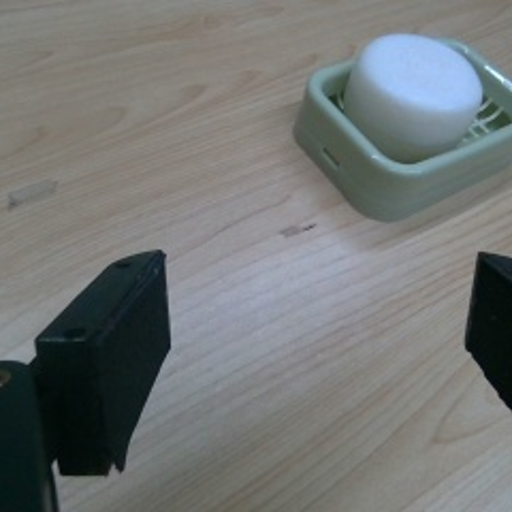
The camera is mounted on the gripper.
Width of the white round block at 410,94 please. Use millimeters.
65
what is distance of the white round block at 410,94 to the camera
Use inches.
8.3
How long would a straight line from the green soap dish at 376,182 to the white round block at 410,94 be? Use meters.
0.042
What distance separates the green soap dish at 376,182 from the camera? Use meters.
0.219
